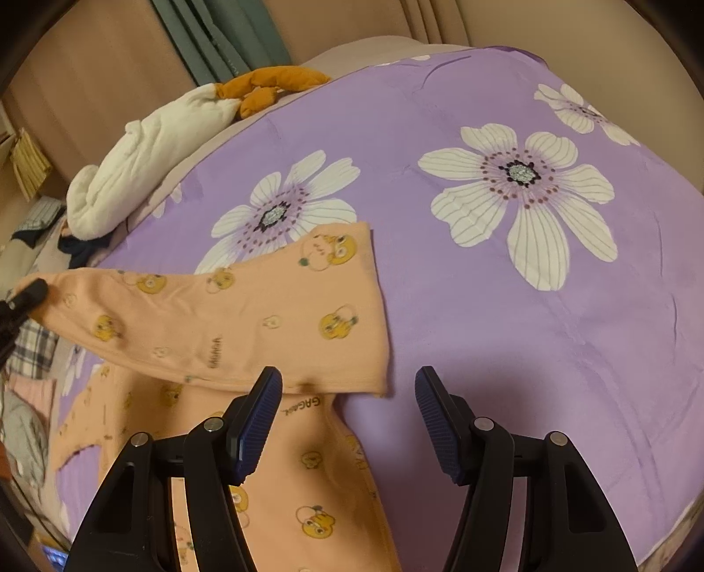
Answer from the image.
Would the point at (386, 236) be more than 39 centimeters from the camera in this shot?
nope
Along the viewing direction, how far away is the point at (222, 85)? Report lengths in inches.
about 18.7 inches
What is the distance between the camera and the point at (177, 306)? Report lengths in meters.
about 0.231 meters
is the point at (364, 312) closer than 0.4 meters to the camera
yep
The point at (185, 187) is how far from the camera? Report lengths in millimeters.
about 463 millimeters
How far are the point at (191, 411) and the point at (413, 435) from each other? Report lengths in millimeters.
about 185 millimeters
